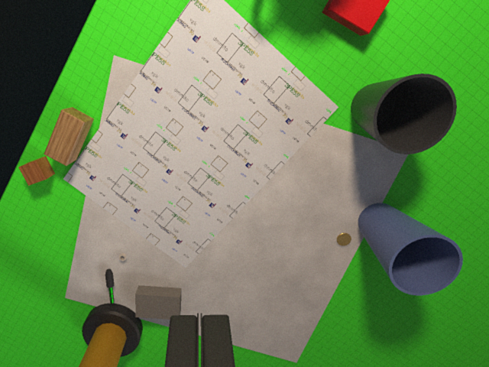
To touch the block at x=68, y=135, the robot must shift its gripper 15.5 centimetres left, 3.0 centimetres up and 27.7 centimetres forward.
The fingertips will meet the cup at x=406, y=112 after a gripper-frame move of 23.3 centimetres right, 5.9 centimetres up and 25.8 centimetres forward.
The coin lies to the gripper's right.
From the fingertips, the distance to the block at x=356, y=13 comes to 35.0 centimetres.
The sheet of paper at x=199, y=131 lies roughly 29.9 centimetres from the fingertips.
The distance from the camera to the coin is 44.7 centimetres.
